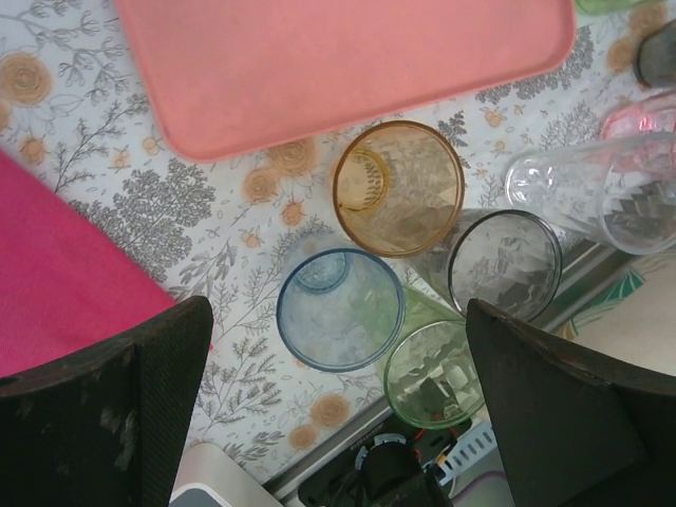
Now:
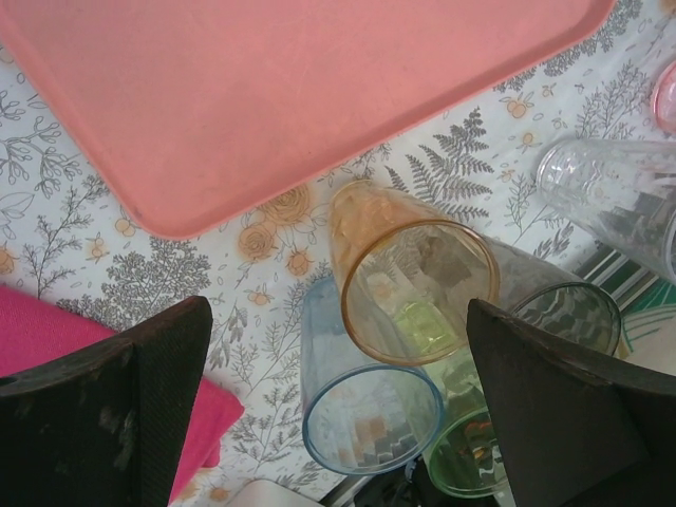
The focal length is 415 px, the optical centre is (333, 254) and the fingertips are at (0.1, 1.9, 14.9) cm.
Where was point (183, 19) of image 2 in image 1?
out of view
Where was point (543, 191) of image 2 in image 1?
[510, 193]
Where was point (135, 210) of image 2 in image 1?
[166, 131]
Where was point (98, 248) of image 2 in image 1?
[122, 160]
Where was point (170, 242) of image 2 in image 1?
[186, 168]
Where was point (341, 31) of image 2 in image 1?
[363, 25]
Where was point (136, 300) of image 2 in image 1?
[141, 216]
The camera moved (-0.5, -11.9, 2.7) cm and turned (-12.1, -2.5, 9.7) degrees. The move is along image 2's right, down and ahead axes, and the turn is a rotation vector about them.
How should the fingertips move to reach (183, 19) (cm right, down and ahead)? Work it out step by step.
Match in image 1: out of view, so can't triangulate
Estimated depth ≈ 26.0 cm
Right of the camera ≈ -9.6 cm
Down from the camera ≈ -14.9 cm
Offset = (right, down, depth) − fingertips = (-9.6, -14.9, 26.0) − (0.1, 1.9, 14.9) = (-9.7, -16.8, 11.1) cm
Between the fingers? no
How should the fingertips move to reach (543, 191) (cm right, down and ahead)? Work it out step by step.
Match in image 1: (510, 193)
Lens distortion: small
With the camera's turn undone = (510, 193) rotated by (12.1, 2.5, -9.7) degrees = (522, 63)
Shift in y = 63 − 191 = -128 px
Pixels from centre = 63 − 254 = -191 px
Depth = (focal length × move down − pixels from centre × move ahead) / shift = (415 × (-11.9) − (-191) × 2.7) / (-128) = (-4938.5 − (-515.7)) / (-128) = -4422.8 / (-128) = 34.6 cm
Right of the camera ≈ 17.7 cm
Down from the camera ≈ -5.3 cm
Offset = (right, down, depth) − fingertips = (17.7, -5.3, 34.6) − (0.1, 1.9, 14.9) = (17.6, -7.2, 19.7) cm
Between the fingers? no
